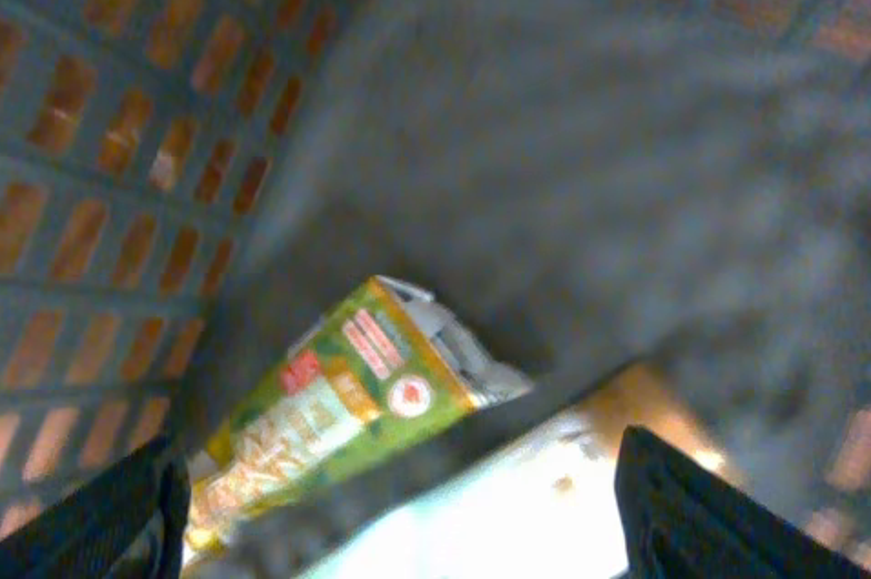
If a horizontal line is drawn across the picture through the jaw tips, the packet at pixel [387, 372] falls above it.
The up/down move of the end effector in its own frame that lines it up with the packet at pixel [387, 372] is 5.2 centimeters down.
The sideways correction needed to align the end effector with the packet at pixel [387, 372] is 0.6 centimeters to the left.
